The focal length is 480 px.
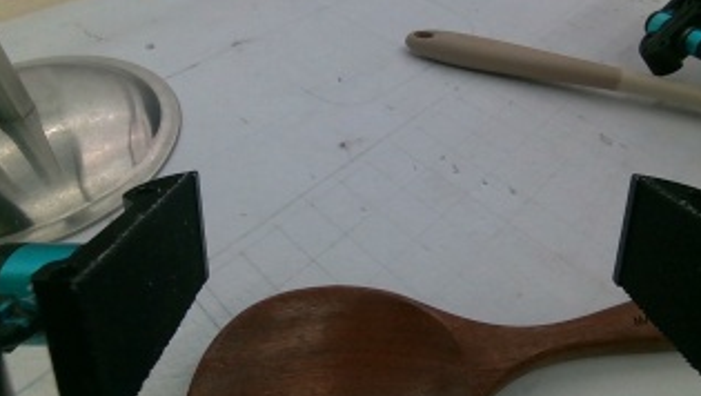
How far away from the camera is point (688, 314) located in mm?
78

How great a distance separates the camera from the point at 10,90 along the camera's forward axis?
0.223 m

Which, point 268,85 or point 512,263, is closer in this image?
point 512,263

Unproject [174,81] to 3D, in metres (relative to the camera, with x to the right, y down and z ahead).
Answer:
(-0.105, -0.070, 0.287)

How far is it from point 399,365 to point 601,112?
0.205 m

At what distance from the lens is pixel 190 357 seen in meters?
0.180

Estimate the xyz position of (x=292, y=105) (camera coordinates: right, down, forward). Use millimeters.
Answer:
(-33, -53, 275)

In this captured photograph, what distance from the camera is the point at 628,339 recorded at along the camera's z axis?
0.575 ft

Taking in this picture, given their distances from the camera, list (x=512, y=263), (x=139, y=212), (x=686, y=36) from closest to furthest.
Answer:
(x=139, y=212), (x=512, y=263), (x=686, y=36)

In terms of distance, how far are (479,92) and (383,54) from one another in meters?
0.068

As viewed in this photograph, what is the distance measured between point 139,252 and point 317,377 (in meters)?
0.105

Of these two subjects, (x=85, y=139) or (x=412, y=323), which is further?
(x=85, y=139)

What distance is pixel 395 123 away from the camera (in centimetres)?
26.7

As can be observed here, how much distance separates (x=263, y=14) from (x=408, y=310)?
25.2cm

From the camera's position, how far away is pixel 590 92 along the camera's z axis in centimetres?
29.3

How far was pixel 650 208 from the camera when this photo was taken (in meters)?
0.087

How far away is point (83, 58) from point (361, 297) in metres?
0.231

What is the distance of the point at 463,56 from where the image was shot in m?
0.297

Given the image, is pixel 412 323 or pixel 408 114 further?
pixel 408 114

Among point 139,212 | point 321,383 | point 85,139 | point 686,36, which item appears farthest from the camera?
point 686,36

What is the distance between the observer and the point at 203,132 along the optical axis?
25.8 centimetres

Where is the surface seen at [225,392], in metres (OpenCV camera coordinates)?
(-0.040, 0.062, 0.159)

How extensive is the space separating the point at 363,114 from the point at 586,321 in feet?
0.505
